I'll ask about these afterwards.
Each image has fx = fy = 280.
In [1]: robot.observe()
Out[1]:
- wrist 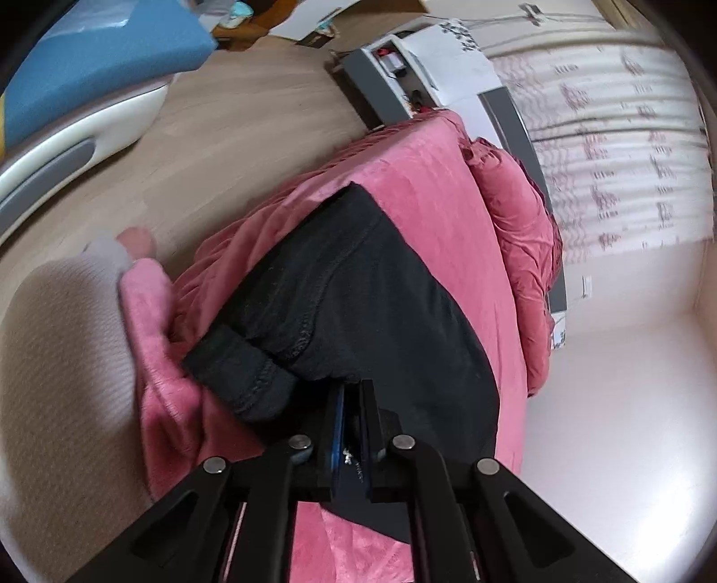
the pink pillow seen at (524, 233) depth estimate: 1045 millimeters
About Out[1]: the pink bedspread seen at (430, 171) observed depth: 478 millimeters
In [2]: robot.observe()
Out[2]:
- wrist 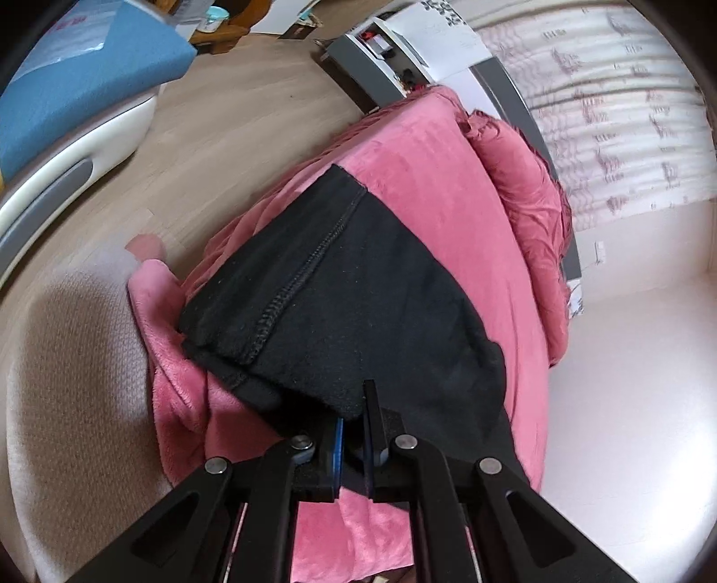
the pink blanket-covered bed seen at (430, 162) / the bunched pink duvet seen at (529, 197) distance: 841 millimeters
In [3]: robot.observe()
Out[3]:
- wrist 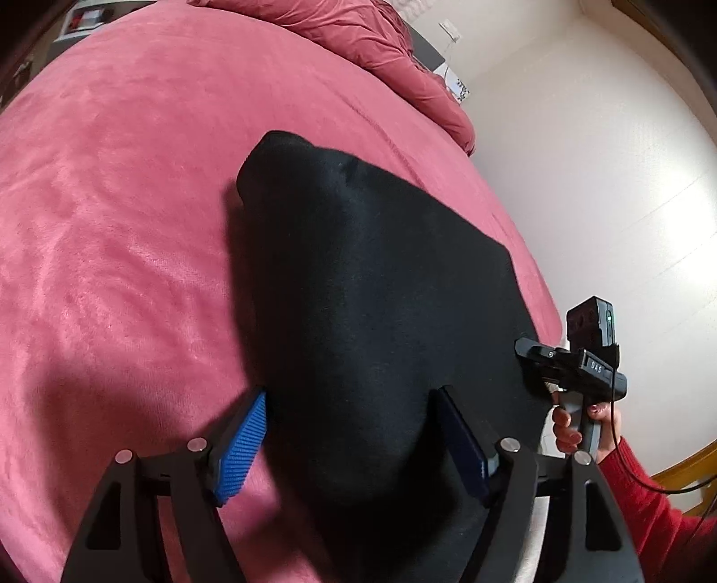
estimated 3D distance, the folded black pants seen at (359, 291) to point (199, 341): 77 millimeters
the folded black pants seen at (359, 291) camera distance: 121 millimeters
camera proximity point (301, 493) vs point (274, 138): point (301, 493)
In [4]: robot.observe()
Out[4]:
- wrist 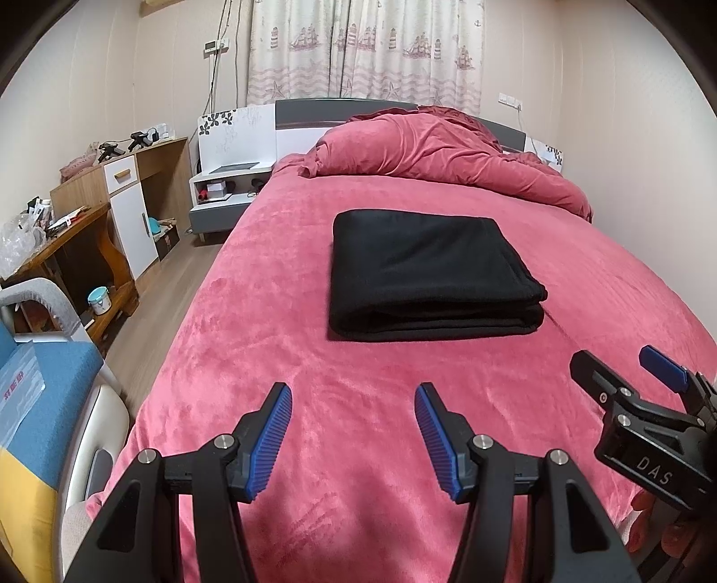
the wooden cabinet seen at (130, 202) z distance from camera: 964 millimeters
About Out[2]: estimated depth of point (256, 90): 761 millimeters
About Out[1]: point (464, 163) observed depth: 877 millimeters
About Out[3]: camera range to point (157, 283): 107 millimeters
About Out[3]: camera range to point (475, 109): 1751 millimeters
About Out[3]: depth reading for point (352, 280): 120 millimeters
